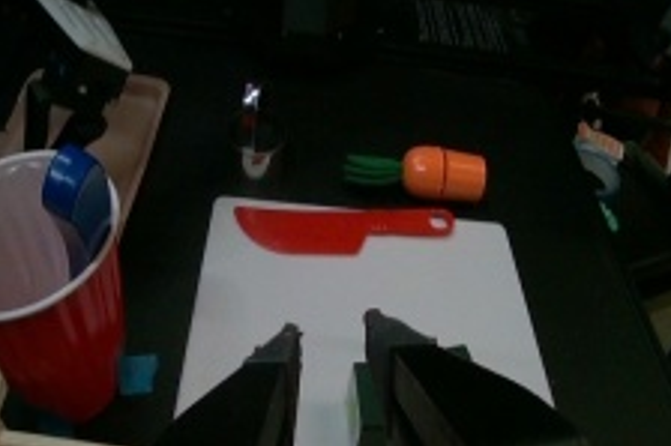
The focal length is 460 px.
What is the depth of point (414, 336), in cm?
12.5
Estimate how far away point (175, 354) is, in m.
0.32
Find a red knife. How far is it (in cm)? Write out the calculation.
Pixel: (345, 228)
Endpoints: (243, 231), (447, 234)
Size in pixels = √((447 - 243)² + (234 - 231)²) = 204 px
Actual size ≈ 17.2 cm
Distance from the camera = focal length × actual size / size in pixels = 460 × 17.2 / 204 = 38.8 cm
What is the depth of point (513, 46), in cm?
60.6
